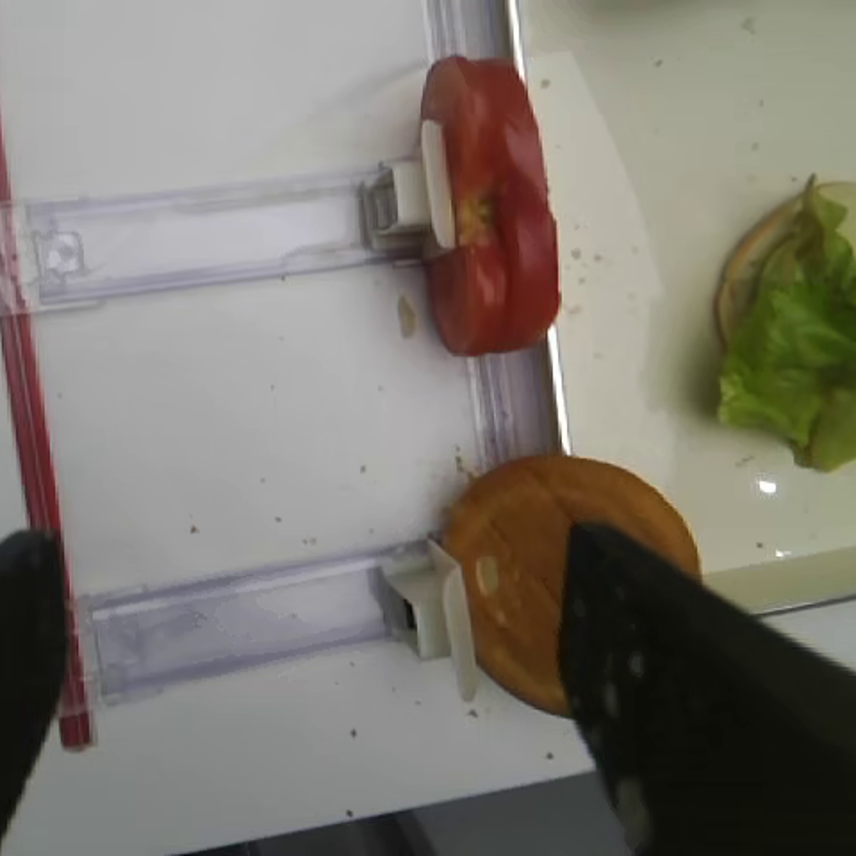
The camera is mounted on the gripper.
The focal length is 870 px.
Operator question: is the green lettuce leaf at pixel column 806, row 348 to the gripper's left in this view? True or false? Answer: false
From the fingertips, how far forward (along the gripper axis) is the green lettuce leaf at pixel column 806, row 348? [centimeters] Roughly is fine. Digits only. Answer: 17
